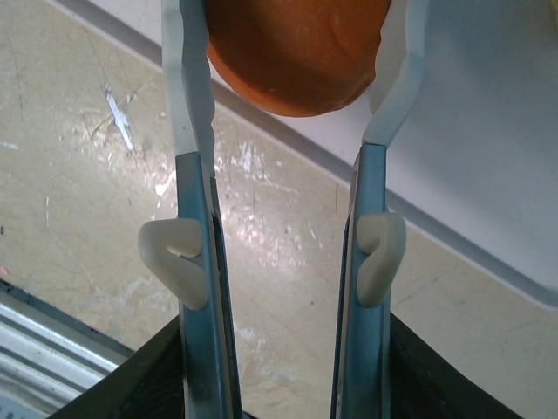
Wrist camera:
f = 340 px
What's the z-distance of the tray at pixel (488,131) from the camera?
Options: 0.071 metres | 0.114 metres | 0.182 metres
0.182 metres
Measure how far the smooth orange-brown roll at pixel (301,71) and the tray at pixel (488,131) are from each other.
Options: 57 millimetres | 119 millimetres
119 millimetres
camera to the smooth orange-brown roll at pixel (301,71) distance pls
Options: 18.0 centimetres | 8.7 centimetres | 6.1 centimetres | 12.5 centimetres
12.5 centimetres
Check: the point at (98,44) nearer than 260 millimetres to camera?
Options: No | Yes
Yes
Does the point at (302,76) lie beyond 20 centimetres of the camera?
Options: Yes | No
No
